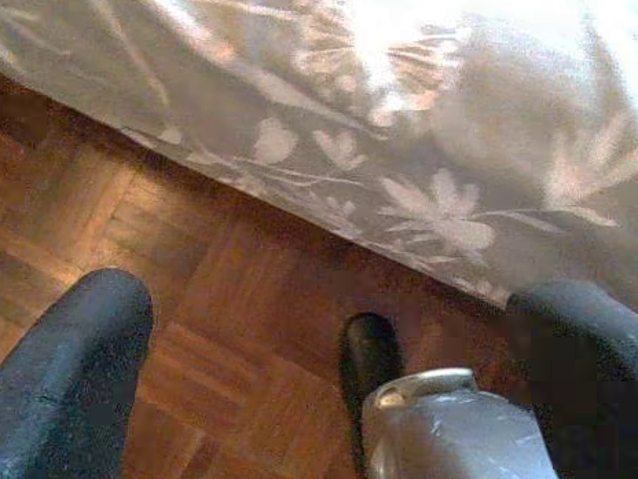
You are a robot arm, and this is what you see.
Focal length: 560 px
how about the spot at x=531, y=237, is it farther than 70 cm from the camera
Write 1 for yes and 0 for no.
0
